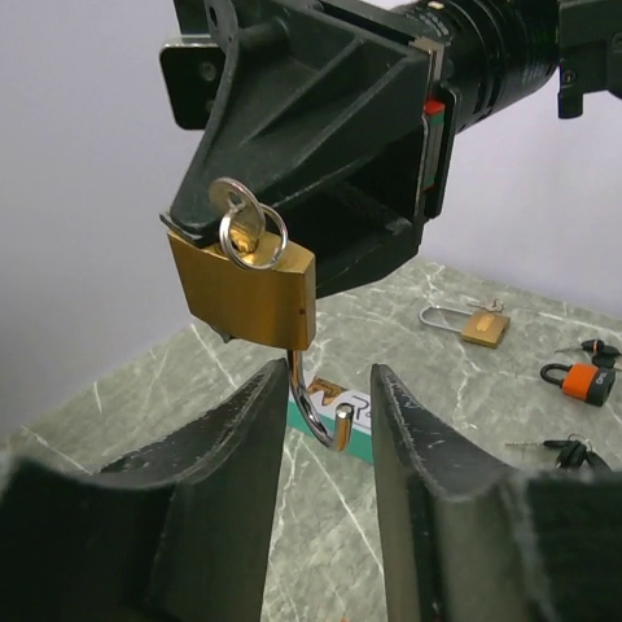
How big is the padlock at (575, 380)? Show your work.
Physical size: about 7.4 cm
Edge pixels: (540, 371), (610, 389)
Apparent size = sqrt((610 - 540)^2 + (389 - 371)^2) = 72 px
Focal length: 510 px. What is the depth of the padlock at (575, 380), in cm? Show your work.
Depth = focal length * physical size / apparent size = 510 * 7.4 / 72 = 52.4 cm
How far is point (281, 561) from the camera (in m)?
0.425
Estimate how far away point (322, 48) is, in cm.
15.7
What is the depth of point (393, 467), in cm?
7.5
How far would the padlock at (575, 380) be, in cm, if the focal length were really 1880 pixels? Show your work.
Depth = focal length * physical size / apparent size = 1880 * 7.4 / 72 = 193.2 cm
